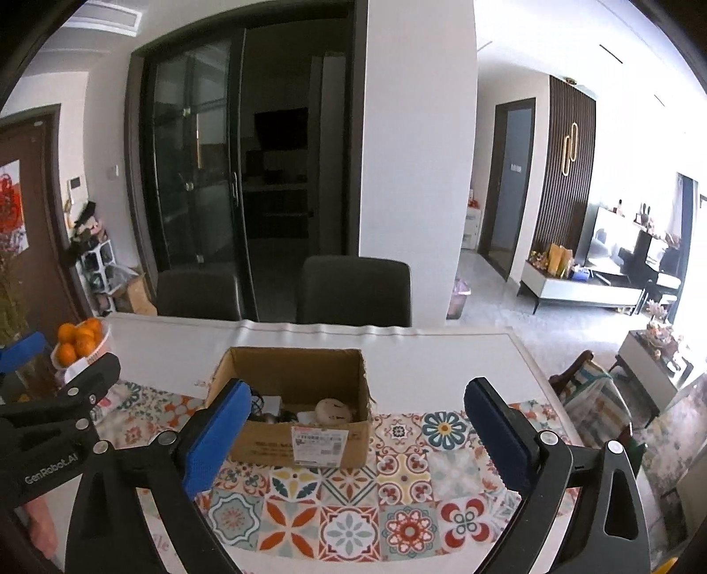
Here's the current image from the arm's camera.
### At what distance from the camera does the white printed paper label at x=319, y=440 appear? I need it in metres.
0.350

### Depth reading at the spot at x=399, y=386? I need it in metres.
0.586

### Work out how far the white printed paper label at x=319, y=440 is from the spot at x=399, y=386. I need it in metres.
0.279

### Work out how far the spot at x=210, y=256 is from the camera's viewpoint. I need it in metres.
1.705

### Work out how far the spot at x=404, y=110 is from the camera's viewpoint. I need it in metres.
1.125

### The spot at x=569, y=163 vs the spot at x=448, y=171: is the first one nearer the camera?
no

### Estimate the camera's range to the spot at x=570, y=434. I need it in metres.
0.420

